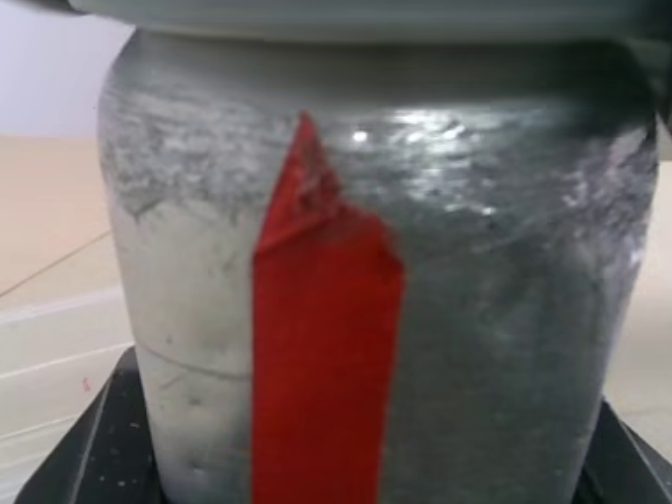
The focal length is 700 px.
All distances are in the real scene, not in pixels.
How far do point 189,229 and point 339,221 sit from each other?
0.49 inches

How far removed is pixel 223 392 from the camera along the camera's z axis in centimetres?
5.7

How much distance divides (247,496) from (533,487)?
0.079 feet

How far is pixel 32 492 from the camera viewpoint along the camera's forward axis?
60 mm

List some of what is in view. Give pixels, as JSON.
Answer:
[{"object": "silvery-grey cylindrical jar", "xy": [380, 378]}]

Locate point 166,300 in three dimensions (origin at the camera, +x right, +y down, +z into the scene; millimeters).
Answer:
(-14, 4, 58)

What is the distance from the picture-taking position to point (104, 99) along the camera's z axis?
2.41 inches

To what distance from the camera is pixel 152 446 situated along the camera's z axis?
65 millimetres

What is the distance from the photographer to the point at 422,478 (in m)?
0.056

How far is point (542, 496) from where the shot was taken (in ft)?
0.196

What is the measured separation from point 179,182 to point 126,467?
0.089 ft

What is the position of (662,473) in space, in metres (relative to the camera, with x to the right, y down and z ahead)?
(0.031, 0.021, 0.067)

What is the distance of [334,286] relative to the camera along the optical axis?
2.23 inches

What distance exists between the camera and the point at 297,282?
0.057m
